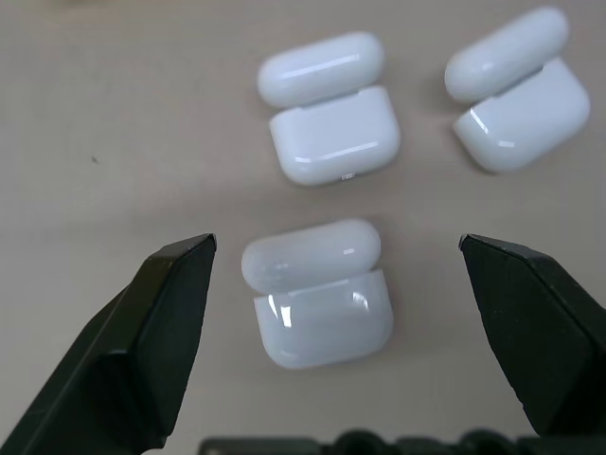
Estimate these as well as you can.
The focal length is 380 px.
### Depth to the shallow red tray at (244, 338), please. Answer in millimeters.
No shallow red tray in view, so I can't say.

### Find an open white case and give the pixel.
(316, 302)

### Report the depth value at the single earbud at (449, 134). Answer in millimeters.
I can't spot any single earbud.

